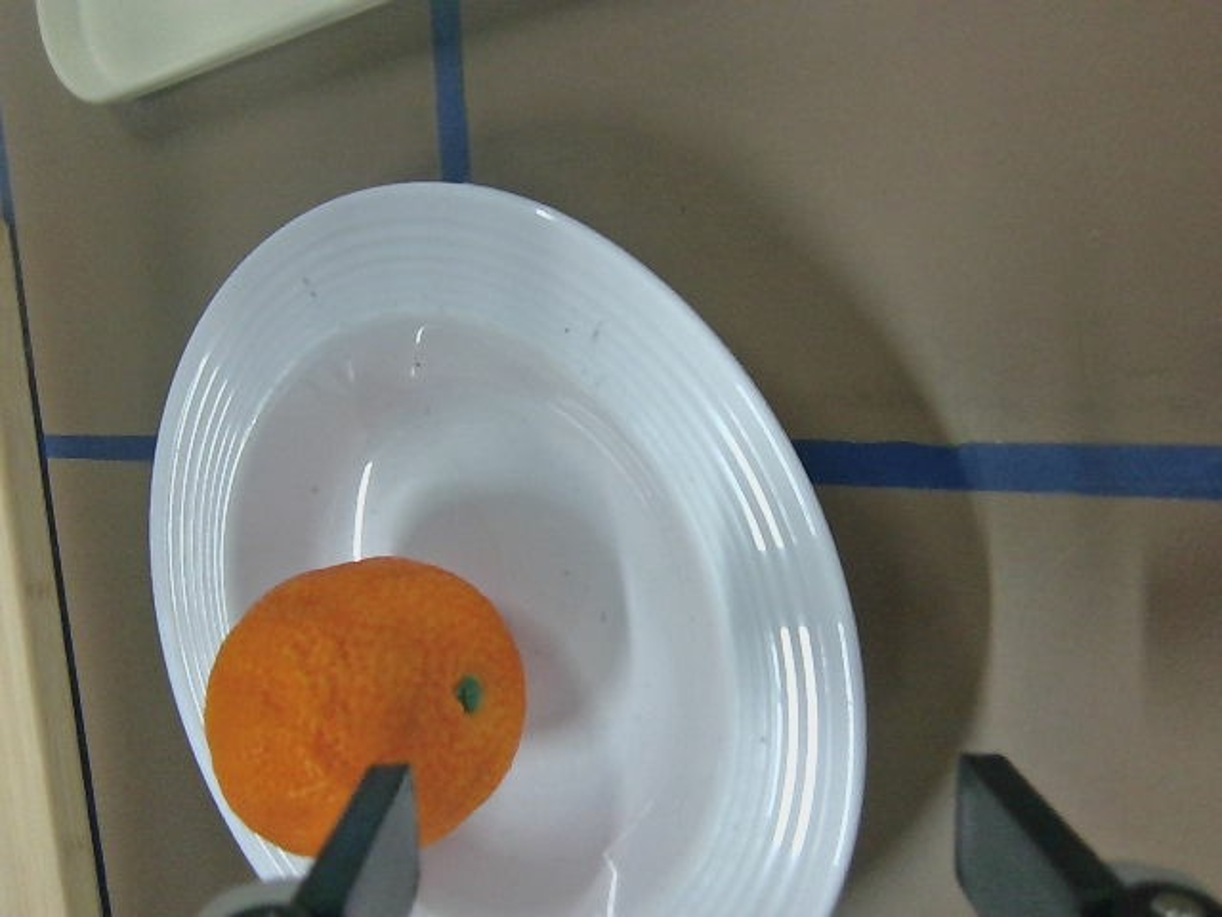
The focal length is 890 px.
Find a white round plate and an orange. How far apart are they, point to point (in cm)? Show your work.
White round plate: pixel (440, 377), depth ≈ 22.7 cm
Orange: pixel (379, 660), depth ≈ 19.5 cm
Offset in the image plane ≈ 6.6 cm
Depth offset = 22.7 - 19.5 = 3.2 cm
Total distance = sqrt(offset in the image plane^2 + depth offset^2) = sqrt(6.6^2 + 3.2^2) = 7.3 cm
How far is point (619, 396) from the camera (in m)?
0.185
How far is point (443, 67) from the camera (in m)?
0.231
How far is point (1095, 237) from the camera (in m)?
0.163
